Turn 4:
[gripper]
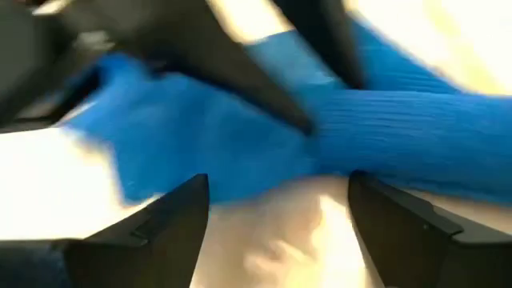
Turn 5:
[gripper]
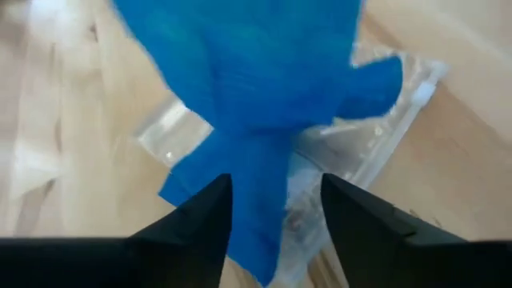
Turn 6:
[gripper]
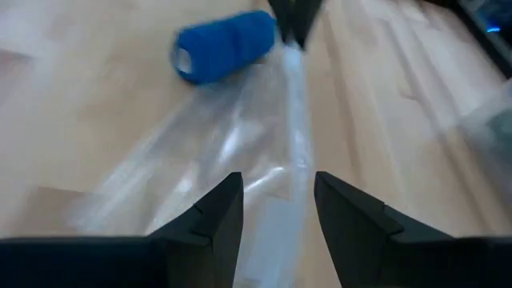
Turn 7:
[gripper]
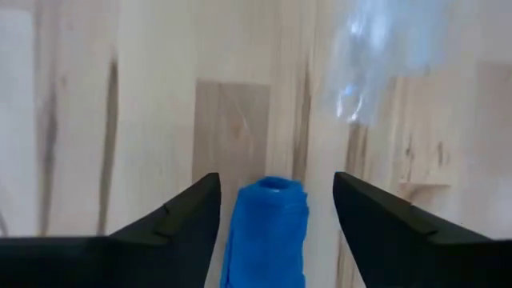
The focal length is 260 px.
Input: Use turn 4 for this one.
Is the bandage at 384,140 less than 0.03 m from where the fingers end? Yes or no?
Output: no
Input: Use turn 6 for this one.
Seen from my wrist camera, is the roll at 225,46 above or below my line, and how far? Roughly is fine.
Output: up: 0.06 m
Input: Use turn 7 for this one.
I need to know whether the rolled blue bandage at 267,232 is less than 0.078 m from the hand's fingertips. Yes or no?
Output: yes
